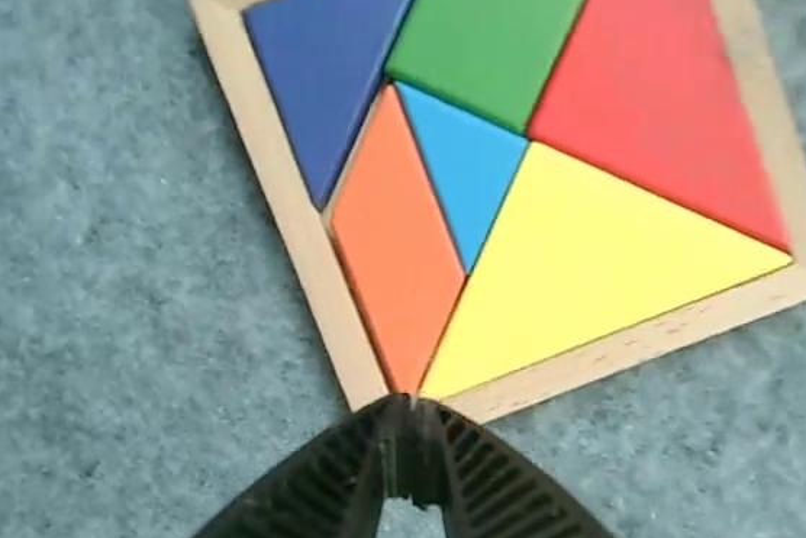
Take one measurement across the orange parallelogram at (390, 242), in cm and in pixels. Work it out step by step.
Real span ≈ 2.6 cm
Endpoints: (342, 260), (445, 222)
Span in pixels = √((445 − 342)² + (260 − 222)²) = 110 px
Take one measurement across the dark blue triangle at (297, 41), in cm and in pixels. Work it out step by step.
Real span ≈ 3.4 cm
Endpoints: (246, 20), (383, 76)
Span in pixels = √((383 − 246)² + (76 − 20)²) = 148 px
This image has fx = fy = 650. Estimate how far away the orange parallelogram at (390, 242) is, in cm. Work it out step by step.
Distance from the camera = focal length × real span ÷ span in pixels = 650 × 2.6 ÷ 110 = 15.4 cm
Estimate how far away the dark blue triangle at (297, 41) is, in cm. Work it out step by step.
Distance from the camera = focal length × real span ÷ span in pixels = 650 × 3.4 ÷ 148 = 14.9 cm
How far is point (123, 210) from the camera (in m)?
0.164
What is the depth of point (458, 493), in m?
0.098
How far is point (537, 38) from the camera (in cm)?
14.9
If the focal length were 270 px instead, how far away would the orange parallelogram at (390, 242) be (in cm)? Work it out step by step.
Distance from the camera = focal length × real span ÷ span in pixels = 270 × 2.6 ÷ 110 = 6.4 cm
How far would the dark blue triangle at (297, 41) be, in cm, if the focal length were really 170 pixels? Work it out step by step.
Distance from the camera = focal length × real span ÷ span in pixels = 170 × 3.4 ÷ 148 = 3.9 cm
